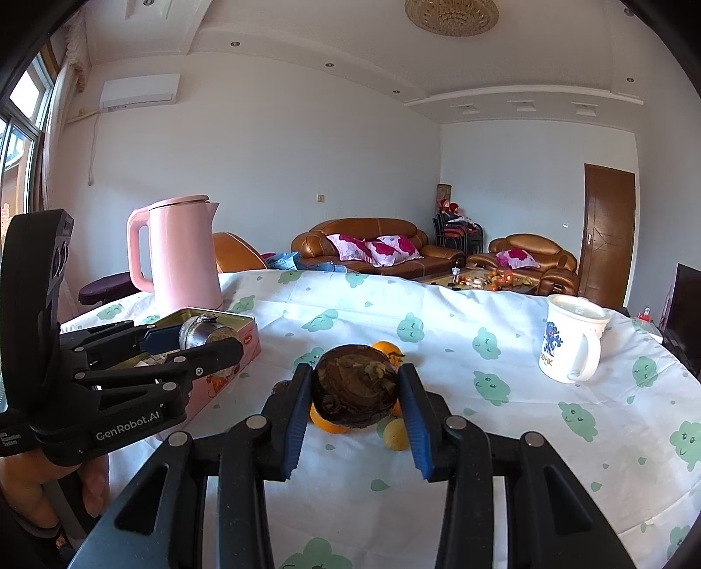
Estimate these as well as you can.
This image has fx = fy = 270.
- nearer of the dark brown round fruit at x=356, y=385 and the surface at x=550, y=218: dark brown round fruit at x=356, y=385
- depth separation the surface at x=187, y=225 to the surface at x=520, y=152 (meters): 2.73
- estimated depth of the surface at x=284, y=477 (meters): 0.06
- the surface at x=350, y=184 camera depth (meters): 3.16
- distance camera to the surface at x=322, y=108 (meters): 2.60
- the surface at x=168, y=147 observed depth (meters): 1.72
